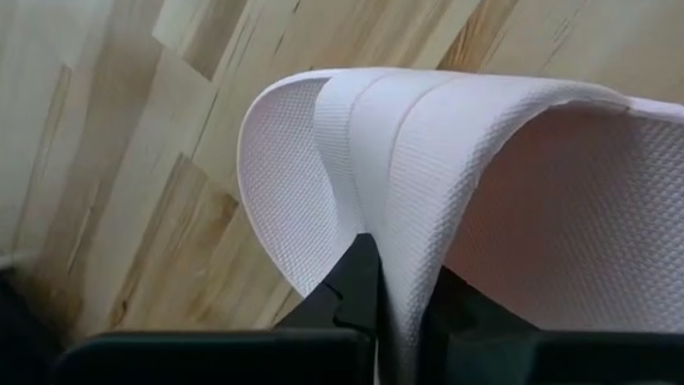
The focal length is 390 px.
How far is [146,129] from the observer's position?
0.710 feet

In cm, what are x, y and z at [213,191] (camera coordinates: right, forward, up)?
(-6.7, 20.4, 0.0)

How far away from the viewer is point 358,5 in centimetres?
15.5

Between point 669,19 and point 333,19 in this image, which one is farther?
point 333,19

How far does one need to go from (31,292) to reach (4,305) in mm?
29

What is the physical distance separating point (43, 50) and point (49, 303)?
0.579 ft

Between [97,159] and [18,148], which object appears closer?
[97,159]

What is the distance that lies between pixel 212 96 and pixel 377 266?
0.146 meters

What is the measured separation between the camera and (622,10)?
0.119m

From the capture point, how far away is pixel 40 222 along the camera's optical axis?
0.897 feet

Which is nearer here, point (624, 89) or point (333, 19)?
point (624, 89)

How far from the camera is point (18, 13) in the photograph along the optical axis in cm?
24.1

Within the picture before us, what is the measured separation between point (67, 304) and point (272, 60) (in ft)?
0.778

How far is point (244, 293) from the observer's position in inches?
8.18

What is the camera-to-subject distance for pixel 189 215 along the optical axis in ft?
0.703

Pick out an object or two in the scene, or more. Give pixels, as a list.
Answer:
- pale pink foam slide (471,196)

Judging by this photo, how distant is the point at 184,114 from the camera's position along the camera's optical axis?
0.203 m

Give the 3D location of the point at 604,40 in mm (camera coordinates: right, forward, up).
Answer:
(86, 123, 50)
